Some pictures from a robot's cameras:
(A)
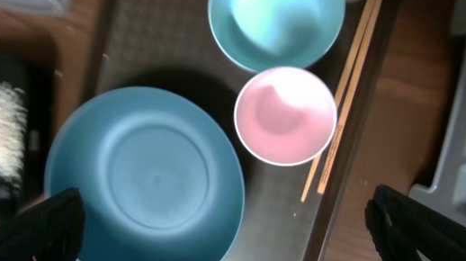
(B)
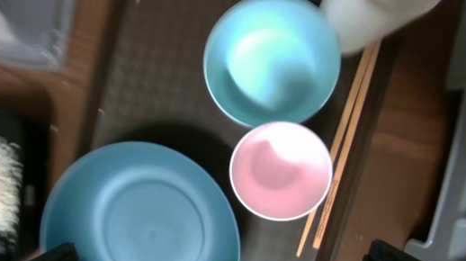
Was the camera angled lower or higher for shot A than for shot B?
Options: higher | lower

lower

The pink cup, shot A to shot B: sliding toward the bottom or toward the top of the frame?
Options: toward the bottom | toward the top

toward the bottom

